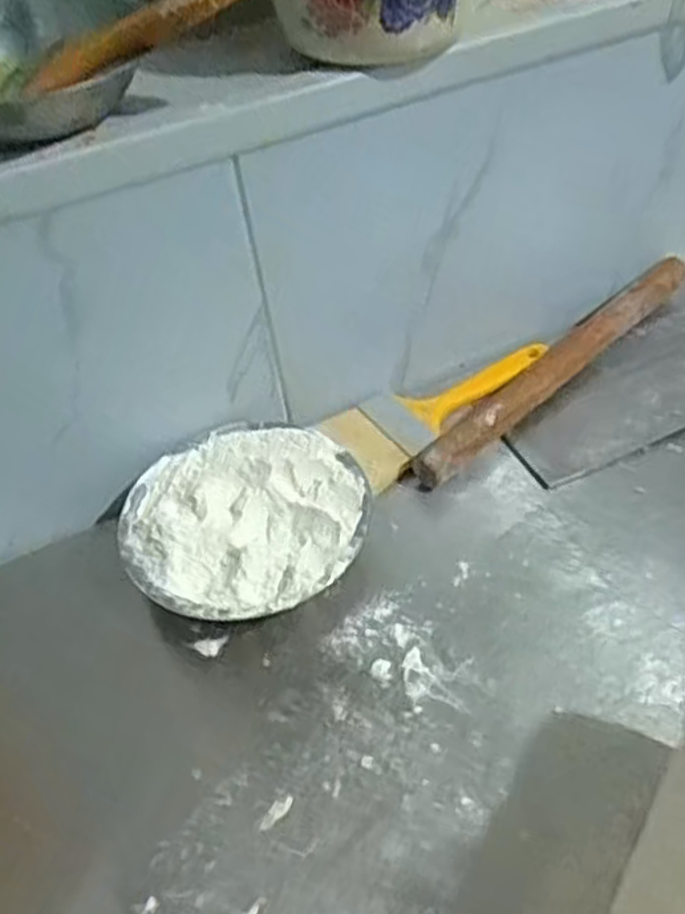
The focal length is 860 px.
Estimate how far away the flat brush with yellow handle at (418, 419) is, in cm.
63.7
